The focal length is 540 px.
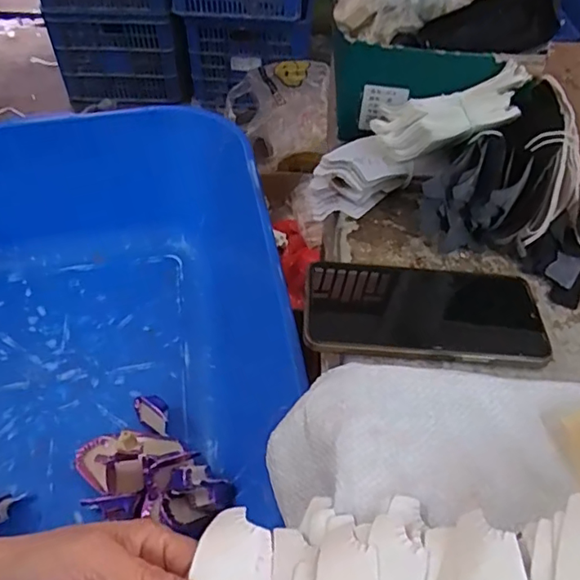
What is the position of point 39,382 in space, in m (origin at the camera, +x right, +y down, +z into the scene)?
(-0.293, 0.108, 0.632)

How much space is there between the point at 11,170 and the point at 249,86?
0.72 m

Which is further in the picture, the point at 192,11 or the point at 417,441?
the point at 192,11

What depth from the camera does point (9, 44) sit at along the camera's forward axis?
2281 millimetres

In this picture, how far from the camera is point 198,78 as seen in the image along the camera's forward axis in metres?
1.96

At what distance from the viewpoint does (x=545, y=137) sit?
0.42 metres

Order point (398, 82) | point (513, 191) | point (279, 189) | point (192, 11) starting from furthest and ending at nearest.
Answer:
point (192, 11)
point (279, 189)
point (398, 82)
point (513, 191)

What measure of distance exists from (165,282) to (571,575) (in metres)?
0.60

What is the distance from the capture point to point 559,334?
38.3 cm

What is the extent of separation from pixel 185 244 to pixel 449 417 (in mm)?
522

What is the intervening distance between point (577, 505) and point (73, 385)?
0.54 meters

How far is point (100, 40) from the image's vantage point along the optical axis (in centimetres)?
186.1

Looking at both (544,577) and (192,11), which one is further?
(192,11)

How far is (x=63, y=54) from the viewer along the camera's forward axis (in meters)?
1.81

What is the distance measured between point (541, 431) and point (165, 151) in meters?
0.57

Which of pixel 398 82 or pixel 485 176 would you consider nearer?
pixel 485 176

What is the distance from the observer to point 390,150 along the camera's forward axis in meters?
0.45

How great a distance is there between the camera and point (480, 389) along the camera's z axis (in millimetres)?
340

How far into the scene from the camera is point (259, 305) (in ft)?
2.21

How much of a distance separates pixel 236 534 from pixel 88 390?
1.365 ft

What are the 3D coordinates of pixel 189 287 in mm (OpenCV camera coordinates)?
(-137, -4, 741)

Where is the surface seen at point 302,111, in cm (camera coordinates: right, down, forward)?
(2.6, -36.7, 111.0)

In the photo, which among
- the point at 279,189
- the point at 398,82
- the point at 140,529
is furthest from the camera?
the point at 279,189
